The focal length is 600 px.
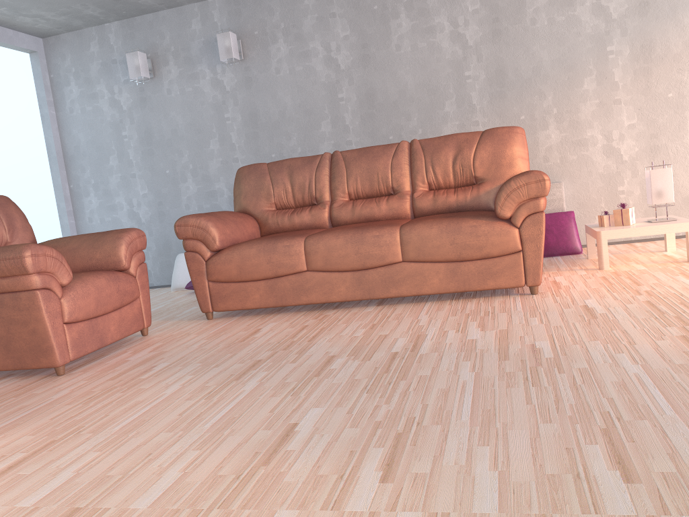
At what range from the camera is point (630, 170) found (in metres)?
4.55

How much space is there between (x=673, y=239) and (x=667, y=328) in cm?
199

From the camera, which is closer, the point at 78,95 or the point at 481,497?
the point at 481,497

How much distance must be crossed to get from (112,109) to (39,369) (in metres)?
3.31

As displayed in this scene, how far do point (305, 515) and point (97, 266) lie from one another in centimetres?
243

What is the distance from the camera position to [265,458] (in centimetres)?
158

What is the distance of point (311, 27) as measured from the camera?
4998 mm

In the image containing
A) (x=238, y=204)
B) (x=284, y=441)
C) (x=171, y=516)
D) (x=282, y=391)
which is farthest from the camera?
(x=238, y=204)

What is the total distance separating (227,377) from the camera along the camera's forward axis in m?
2.38

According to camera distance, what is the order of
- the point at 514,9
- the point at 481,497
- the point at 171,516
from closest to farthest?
the point at 481,497 < the point at 171,516 < the point at 514,9

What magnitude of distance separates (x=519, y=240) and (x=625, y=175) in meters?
1.96

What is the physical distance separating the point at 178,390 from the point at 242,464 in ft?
2.68

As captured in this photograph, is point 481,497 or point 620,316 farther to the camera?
point 620,316

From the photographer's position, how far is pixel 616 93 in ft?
14.8

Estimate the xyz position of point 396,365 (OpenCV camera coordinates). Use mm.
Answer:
(196, 403, 2239)

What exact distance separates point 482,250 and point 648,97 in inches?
90.8

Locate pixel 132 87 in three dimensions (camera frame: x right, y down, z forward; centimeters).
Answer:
(-195, -157, 548)

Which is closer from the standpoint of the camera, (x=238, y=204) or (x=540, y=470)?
(x=540, y=470)

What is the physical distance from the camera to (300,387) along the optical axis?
2133 millimetres

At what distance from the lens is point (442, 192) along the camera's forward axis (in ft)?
12.6

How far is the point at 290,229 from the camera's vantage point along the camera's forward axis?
4.06m

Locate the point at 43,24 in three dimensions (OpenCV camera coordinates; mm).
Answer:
(-2656, -2063, 5263)

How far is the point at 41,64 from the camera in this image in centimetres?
560
